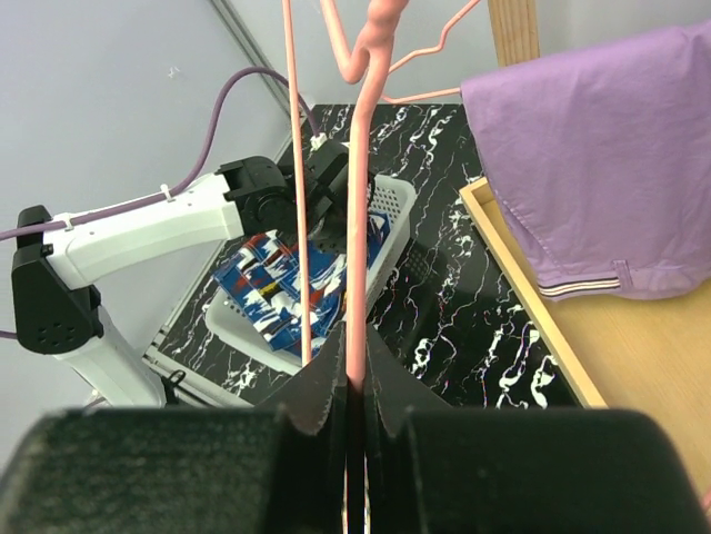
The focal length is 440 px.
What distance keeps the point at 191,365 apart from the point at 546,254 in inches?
25.97

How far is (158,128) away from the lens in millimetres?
883

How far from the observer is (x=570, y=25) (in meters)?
0.657

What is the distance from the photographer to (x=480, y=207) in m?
0.679

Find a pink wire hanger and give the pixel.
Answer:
(356, 223)

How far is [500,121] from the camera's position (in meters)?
0.386

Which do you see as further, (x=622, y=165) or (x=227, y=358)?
(x=227, y=358)

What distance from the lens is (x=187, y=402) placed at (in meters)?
0.790

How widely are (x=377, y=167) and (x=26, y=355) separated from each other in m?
0.746

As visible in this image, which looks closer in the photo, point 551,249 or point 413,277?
point 551,249

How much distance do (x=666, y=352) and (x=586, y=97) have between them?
0.346 meters

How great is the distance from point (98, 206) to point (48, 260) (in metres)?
0.485

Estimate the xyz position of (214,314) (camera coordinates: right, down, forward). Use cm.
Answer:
(-24.3, 7.1, 72.8)

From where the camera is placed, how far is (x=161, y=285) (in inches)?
38.06

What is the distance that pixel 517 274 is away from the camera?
23.51 inches

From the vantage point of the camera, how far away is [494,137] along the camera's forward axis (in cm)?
39.9

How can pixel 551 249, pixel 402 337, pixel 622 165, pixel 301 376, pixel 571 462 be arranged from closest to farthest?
pixel 571 462
pixel 301 376
pixel 622 165
pixel 551 249
pixel 402 337

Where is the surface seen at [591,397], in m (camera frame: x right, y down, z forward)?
(0.261, 0.141, 0.485)
